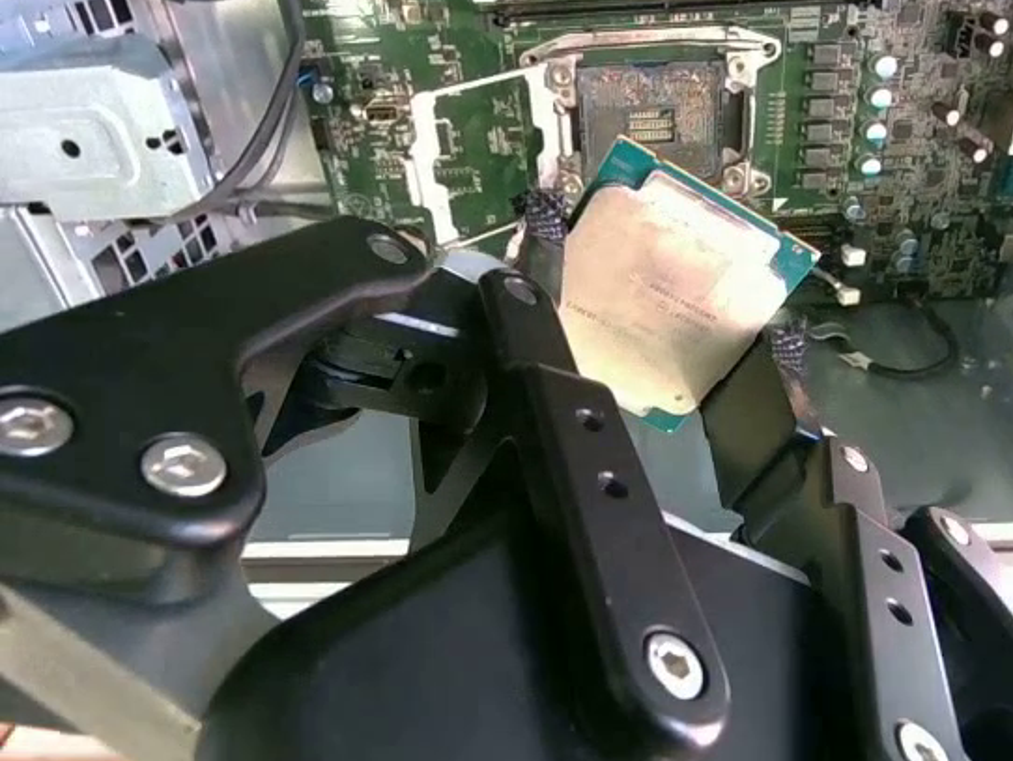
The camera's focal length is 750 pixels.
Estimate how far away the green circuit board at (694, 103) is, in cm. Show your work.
Actual size ≈ 27.8 cm
Opposite edges: (309, 103), (985, 103)
Size in the image = 985 - 309 = 676 px
Distance = focal length * actual size / size in the image = 750 * 27.8 / 676 = 30.8 cm
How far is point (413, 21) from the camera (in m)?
0.29
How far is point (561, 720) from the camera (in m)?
0.06
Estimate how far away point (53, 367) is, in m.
0.06
